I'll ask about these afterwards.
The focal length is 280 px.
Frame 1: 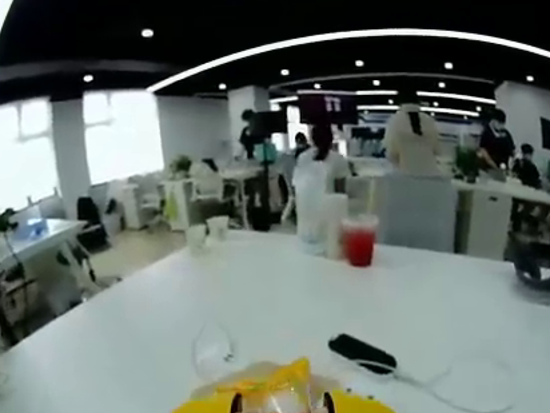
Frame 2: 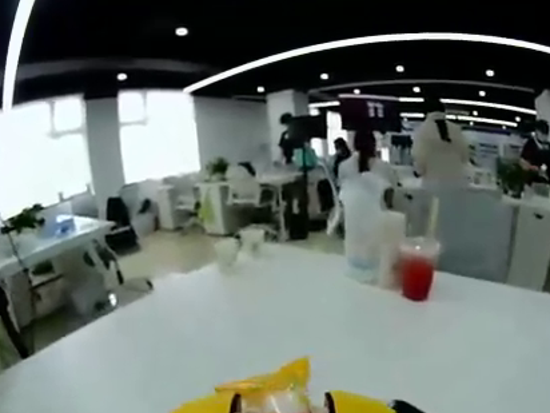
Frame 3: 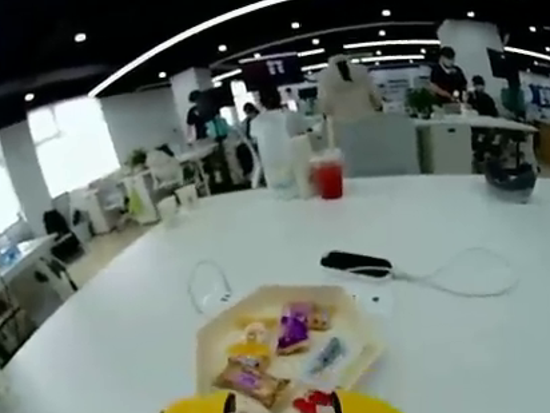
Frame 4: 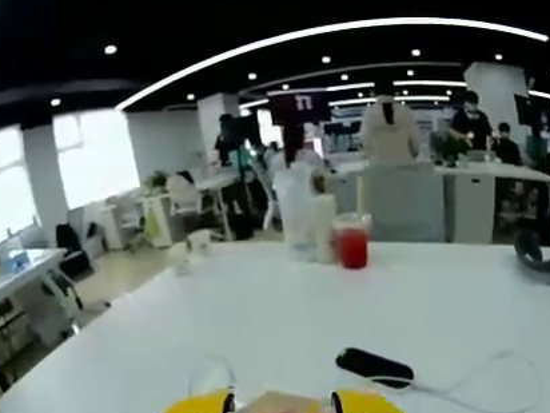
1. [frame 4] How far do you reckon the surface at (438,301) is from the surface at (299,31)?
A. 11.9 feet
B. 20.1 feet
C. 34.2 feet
A
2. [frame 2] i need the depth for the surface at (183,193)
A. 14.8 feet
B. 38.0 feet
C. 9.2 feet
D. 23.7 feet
A
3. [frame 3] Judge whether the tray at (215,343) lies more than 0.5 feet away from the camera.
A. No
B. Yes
B
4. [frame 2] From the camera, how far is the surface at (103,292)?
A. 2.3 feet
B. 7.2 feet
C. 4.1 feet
B
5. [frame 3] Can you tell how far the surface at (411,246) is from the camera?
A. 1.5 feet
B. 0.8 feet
A
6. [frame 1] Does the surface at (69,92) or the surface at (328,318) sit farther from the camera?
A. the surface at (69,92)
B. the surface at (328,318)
A
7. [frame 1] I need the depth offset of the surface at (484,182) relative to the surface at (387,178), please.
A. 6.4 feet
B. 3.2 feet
B
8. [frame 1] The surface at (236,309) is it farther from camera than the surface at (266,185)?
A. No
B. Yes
A
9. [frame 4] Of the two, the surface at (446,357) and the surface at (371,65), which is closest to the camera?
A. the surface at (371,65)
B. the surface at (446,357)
B
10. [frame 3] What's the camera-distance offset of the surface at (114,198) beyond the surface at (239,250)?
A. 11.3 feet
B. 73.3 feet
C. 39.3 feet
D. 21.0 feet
A
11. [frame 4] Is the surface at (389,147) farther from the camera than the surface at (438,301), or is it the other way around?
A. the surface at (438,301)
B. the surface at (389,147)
B
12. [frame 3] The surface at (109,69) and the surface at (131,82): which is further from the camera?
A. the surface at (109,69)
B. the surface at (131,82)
B
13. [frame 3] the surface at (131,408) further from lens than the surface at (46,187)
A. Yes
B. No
B
